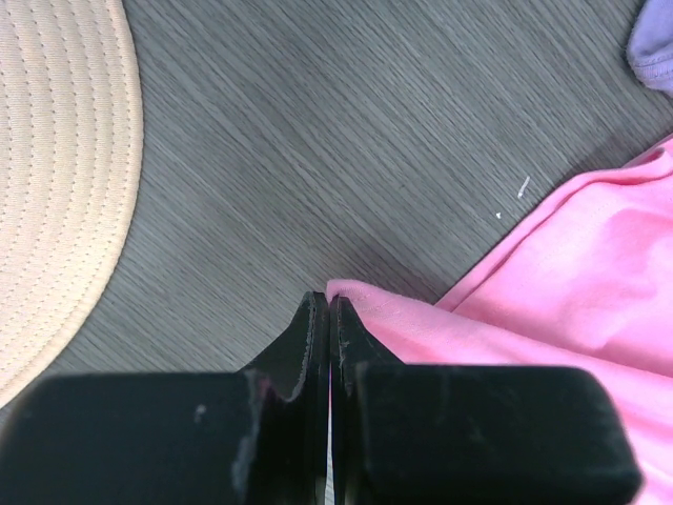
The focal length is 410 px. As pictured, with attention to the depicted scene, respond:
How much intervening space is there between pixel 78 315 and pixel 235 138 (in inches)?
4.11

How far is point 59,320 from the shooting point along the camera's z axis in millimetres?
180

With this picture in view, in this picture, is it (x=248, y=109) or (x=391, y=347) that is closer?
(x=248, y=109)

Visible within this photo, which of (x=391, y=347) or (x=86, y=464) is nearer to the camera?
(x=86, y=464)

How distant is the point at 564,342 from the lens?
0.674ft

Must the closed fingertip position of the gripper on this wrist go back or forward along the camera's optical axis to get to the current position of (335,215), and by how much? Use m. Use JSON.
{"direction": "forward", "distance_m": 0.039}

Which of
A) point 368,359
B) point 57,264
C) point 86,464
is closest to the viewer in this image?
point 86,464

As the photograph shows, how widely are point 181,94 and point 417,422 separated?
177 mm

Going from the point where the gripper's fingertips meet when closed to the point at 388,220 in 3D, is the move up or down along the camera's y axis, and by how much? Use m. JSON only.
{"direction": "up", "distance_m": 0.034}

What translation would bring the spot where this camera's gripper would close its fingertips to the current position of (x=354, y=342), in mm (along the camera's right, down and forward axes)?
(7, 2, -52)

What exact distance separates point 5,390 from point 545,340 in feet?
0.837

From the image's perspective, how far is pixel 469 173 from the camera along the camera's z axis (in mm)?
191

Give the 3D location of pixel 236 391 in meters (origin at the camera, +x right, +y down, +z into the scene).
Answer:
(-0.008, 0.011, 0.033)

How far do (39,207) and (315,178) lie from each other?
0.372ft

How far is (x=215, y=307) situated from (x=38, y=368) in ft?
0.271

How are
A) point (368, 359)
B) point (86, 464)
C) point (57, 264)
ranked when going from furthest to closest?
point (57, 264)
point (368, 359)
point (86, 464)

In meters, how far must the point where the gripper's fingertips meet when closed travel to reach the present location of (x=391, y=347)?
0.065

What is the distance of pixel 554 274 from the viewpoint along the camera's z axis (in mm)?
203

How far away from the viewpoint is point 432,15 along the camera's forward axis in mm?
177

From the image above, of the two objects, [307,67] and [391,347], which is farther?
[391,347]

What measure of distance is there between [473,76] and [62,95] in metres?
0.169

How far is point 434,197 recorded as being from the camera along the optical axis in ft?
0.629

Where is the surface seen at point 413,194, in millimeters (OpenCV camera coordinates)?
(35, -28, 190)

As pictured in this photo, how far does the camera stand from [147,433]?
0.031 meters

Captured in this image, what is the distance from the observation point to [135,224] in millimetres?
180

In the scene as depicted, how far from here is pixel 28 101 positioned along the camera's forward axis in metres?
0.151

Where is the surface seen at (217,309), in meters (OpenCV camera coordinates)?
(-0.056, 0.025, 0.191)
